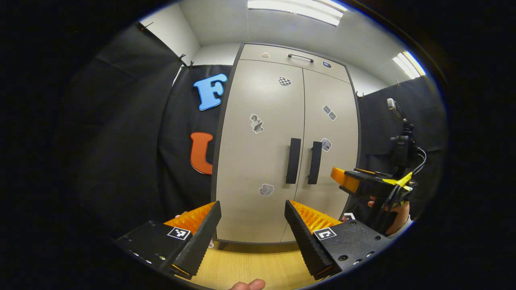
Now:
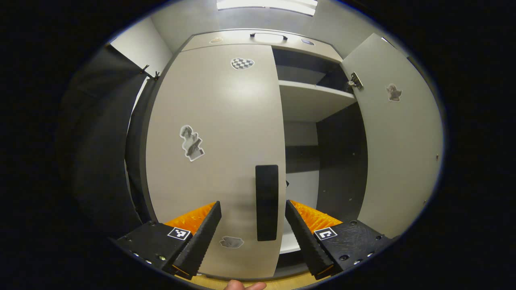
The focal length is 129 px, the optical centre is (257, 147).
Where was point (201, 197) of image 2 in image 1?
[257, 154]
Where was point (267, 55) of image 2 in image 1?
[300, 77]
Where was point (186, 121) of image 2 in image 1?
[253, 112]
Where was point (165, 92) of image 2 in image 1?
[236, 91]
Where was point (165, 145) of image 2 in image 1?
[238, 123]
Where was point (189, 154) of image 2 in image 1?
[255, 129]
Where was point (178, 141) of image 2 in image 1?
[248, 122]
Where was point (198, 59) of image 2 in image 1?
[256, 71]
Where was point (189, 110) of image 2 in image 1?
[255, 106]
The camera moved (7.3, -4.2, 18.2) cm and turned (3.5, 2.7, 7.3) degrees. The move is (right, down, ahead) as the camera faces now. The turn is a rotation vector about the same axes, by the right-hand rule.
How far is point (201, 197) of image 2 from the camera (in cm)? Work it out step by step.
Match in image 1: (257, 154)
Lens distortion: too large to triangulate
Depth by eye ~ 16.9 cm
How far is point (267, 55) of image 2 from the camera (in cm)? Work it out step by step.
Match in image 1: (300, 77)
Lens distortion: too large to triangulate
Depth by eye ~ 21.0 cm
